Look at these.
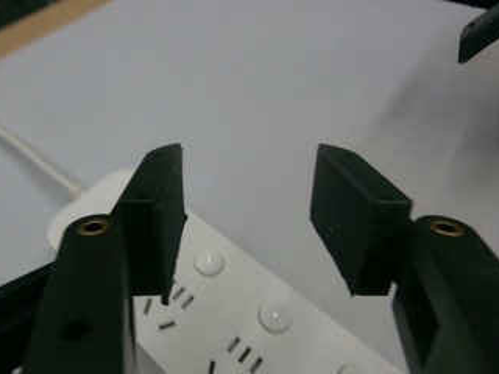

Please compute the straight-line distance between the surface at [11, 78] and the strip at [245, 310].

My estimate is 331 millimeters.

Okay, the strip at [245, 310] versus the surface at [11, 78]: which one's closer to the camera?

The strip at [245, 310], it seems.

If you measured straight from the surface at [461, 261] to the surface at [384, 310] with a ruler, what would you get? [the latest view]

Around 141 millimeters, point to point.

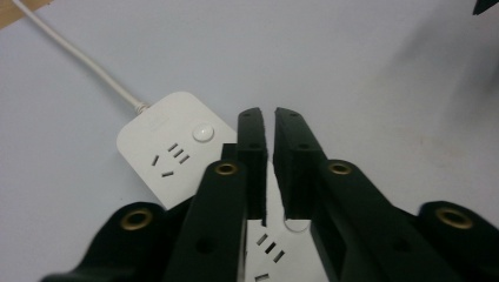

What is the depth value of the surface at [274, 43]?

I'd estimate 267 millimeters.

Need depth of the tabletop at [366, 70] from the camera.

Roughly 246 millimeters from the viewpoint.

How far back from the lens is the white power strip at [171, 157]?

Estimated at 173 millimeters.

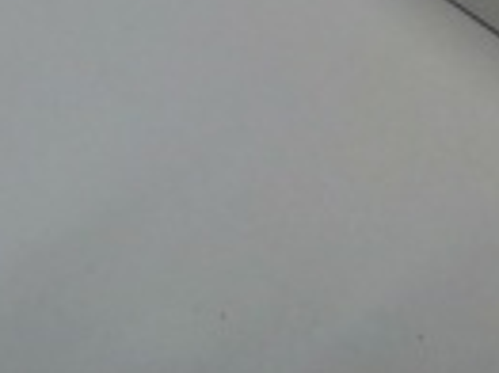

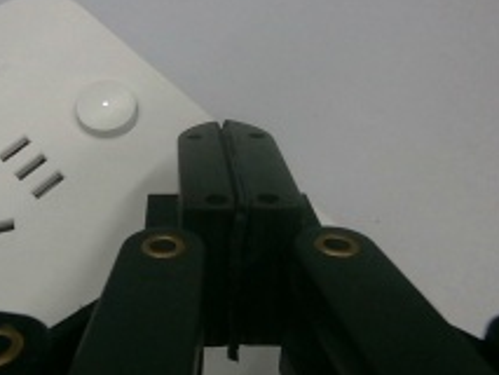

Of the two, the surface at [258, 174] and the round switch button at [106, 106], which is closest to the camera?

The nearer one is the surface at [258, 174].

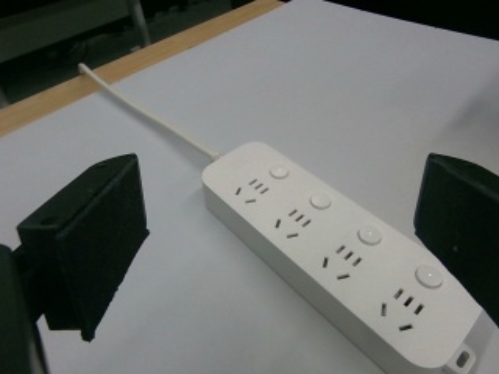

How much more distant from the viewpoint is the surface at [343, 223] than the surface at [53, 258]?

It's 165 millimeters farther away.

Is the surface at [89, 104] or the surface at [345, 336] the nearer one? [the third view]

The surface at [345, 336] is the nearer one.

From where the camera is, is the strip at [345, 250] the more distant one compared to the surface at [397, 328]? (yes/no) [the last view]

yes

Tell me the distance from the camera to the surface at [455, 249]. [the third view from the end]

183 millimeters, roughly.

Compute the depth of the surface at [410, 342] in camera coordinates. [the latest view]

Somewhere near 176 millimeters.

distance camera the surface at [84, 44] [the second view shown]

It's roughly 272 millimeters from the lens.

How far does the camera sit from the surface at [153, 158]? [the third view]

Around 197 millimeters.

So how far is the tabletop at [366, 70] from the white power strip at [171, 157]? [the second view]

Roughly 198 millimeters.

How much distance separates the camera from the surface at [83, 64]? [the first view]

336 millimeters or so.

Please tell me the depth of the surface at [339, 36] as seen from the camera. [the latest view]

506 millimeters or so.

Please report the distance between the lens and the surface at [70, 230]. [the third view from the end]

Approximately 181 millimeters.

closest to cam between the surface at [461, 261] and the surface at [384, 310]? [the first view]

That's the surface at [461, 261].

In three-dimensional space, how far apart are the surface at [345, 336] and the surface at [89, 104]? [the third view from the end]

About 89 millimeters, straight-line.

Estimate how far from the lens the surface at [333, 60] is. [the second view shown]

I'd estimate 254 millimeters.

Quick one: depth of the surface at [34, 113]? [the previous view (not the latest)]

Estimated at 117 millimeters.

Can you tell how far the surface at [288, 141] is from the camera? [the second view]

Depth: 87 millimeters.

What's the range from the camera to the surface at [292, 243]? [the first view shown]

Looks like 219 millimeters.

